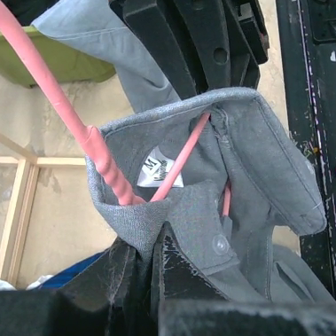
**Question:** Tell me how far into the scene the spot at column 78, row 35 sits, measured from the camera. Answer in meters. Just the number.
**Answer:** 0.45

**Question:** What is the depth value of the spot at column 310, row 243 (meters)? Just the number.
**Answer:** 0.47

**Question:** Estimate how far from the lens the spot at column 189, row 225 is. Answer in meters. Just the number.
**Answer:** 0.17

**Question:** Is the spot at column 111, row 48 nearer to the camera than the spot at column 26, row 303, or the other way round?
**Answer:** spot at column 26, row 303

